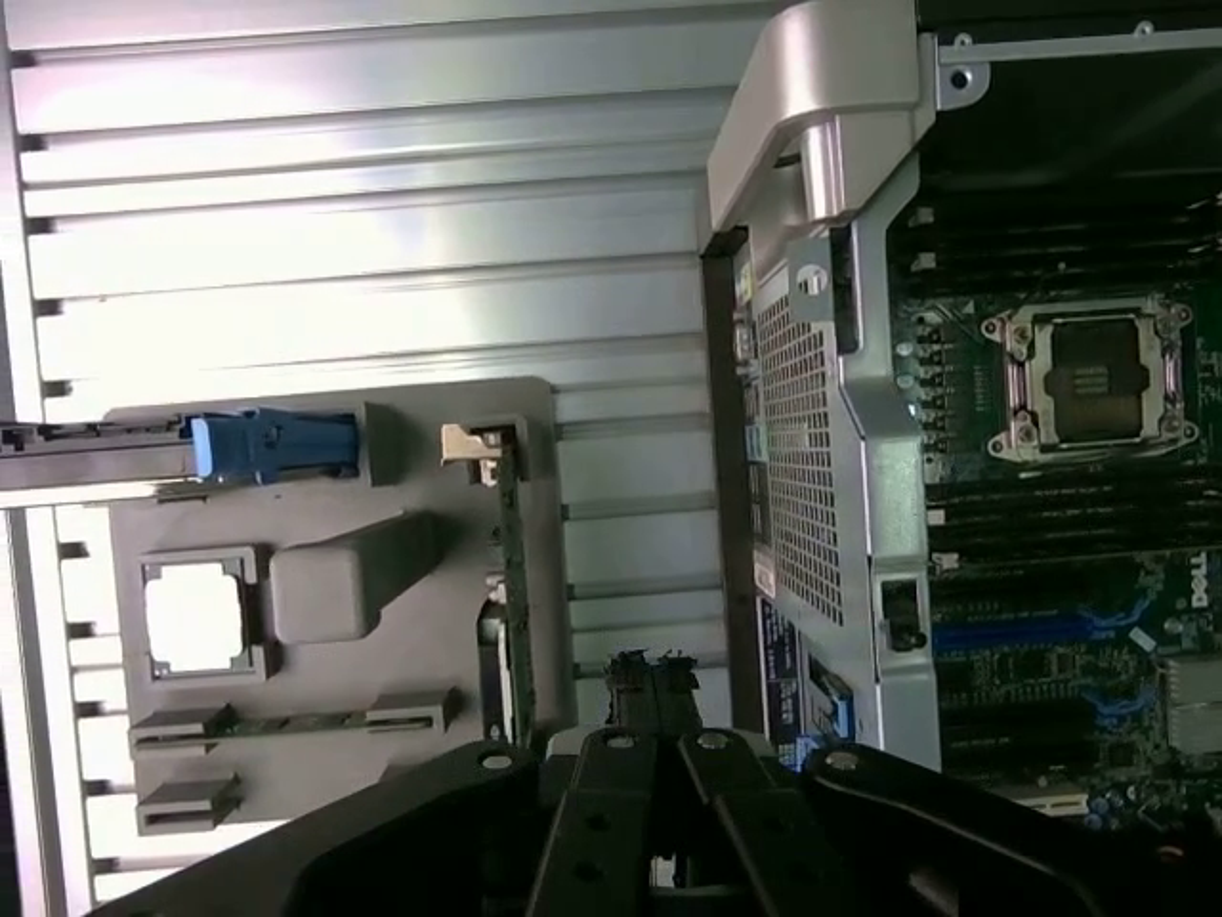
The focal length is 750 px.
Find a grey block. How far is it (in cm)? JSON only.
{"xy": [333, 587], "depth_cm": 22.6}
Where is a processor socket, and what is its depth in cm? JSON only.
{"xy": [1093, 367], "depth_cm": 35.3}
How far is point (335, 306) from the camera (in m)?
0.368
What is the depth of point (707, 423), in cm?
36.9
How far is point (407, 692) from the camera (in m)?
0.368
